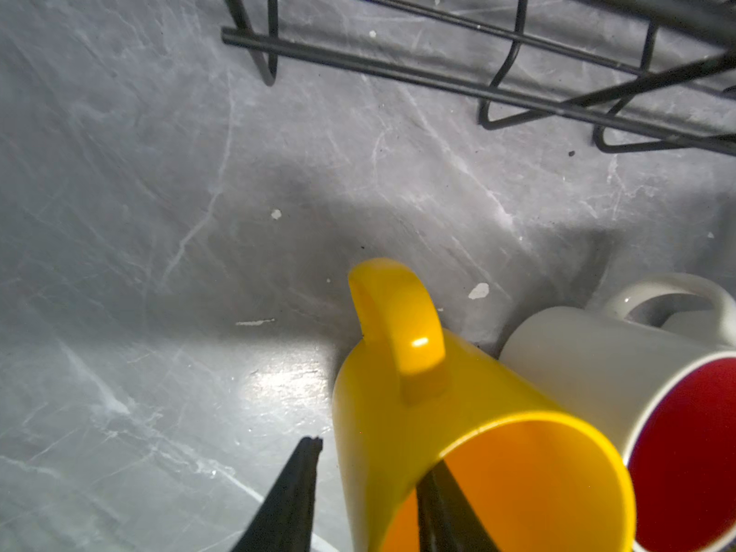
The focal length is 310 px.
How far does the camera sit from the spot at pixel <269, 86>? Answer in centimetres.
14 centimetres
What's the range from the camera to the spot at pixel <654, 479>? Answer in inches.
6 inches
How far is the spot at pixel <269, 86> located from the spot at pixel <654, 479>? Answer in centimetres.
26 centimetres
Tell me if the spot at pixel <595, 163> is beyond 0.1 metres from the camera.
Yes
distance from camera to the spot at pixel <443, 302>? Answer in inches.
7 inches
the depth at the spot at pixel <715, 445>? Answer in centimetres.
14 centimetres
